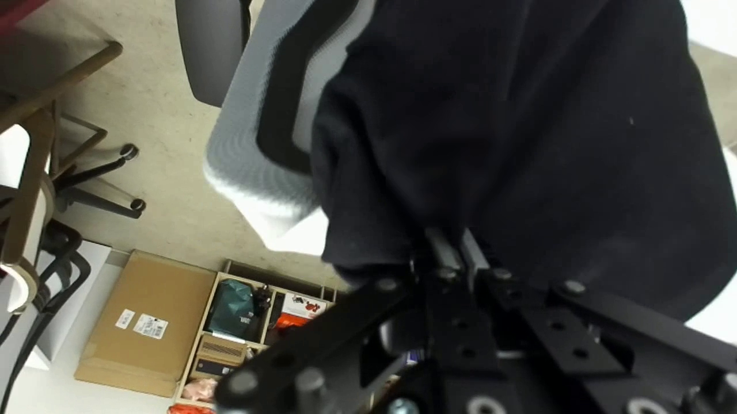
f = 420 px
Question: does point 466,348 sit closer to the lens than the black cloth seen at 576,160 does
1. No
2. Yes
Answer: 2

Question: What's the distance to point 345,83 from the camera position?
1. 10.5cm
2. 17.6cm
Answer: 2

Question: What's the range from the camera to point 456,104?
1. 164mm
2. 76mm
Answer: 1

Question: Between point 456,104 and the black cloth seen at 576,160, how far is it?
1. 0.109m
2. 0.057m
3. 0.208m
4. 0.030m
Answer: 2

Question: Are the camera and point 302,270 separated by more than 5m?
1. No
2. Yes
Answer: 1

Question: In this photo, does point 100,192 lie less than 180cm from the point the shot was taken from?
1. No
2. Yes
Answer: 1

